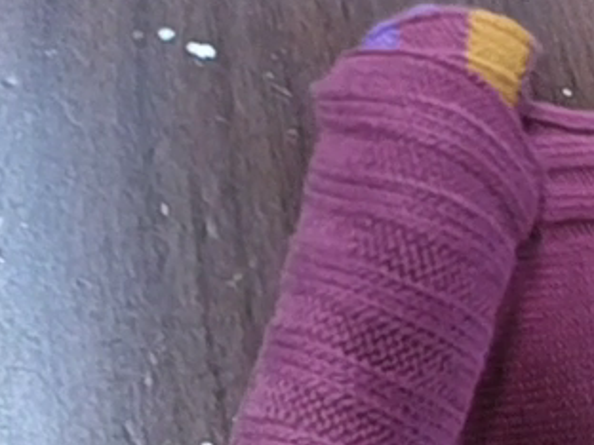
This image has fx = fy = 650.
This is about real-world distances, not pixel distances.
Length of the straight line joining the spot at pixel 46,364 and the spot at pixel 219,364?
2.9 cm
Length of the straight line joining the spot at pixel 495,149 and the spot at pixel 178,168?
5.2 cm
Length of the straight line joining the spot at pixel 587,14 and the spot at pixel 223,406?
10.9 cm
At what distance from the camera does the spot at pixel 495,149 appear?
9.1 cm
Given the spot at pixel 587,14 and the spot at pixel 223,406, return the one farther from the camera.
the spot at pixel 587,14
Camera distance of the spot at pixel 219,364?
10.4 cm
What distance separates the spot at pixel 505,232 from the camera?
9.2 cm
Less than 5 cm between the lens and the spot at pixel 46,364?
no
